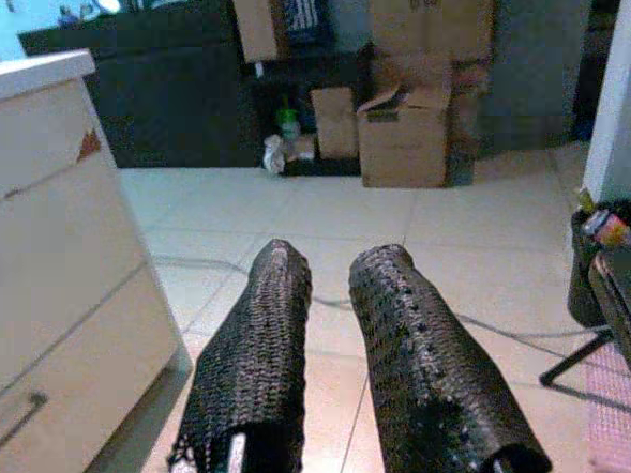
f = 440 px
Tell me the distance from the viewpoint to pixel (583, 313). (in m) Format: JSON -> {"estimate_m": 1.050}
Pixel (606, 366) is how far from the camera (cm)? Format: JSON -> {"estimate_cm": 94.4}
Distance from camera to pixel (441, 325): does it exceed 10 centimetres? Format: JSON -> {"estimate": false}
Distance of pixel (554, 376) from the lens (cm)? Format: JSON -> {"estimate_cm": 90.5}
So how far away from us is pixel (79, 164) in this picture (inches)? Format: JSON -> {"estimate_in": 29.7}
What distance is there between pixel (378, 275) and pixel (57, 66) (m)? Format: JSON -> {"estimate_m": 0.802}
